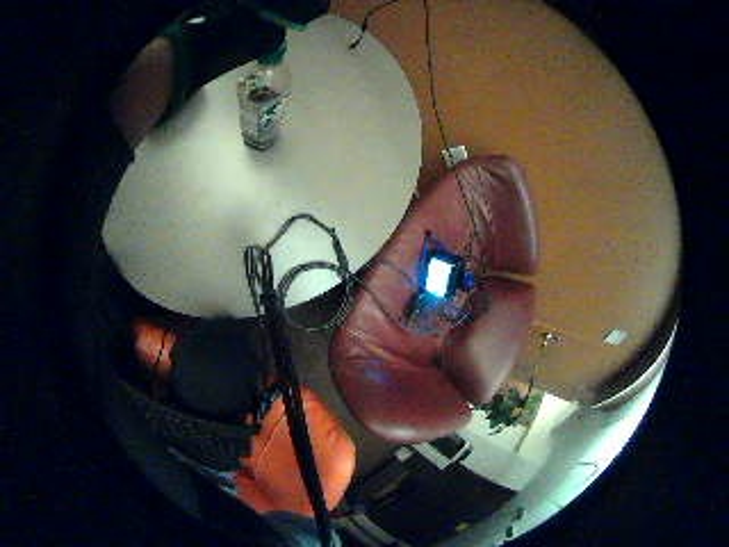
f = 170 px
<question>From the camera, how far is the point at (424, 315), in centimeters? Number only.</question>
<answer>59.2</answer>
<question>Tell me if the point at (326, 224) is nearer to the camera than 14 cm. True or false?</question>
<answer>False.</answer>
<question>Compare the depth of the point at (429, 144) and the point at (358, 368); which is closer to the camera?</question>
<answer>point at (358, 368)</answer>
<question>Distance, the point at (363, 208) to the point at (395, 208), in centimeters? Number only.</question>
<answer>10.0</answer>
<question>Is the point at (395, 208) further back in the scene than the point at (511, 324)? True or false?</question>
<answer>False.</answer>
<question>Would you say the point at (363, 208) sits under 90 cm away from the camera? True or false?</question>
<answer>True.</answer>
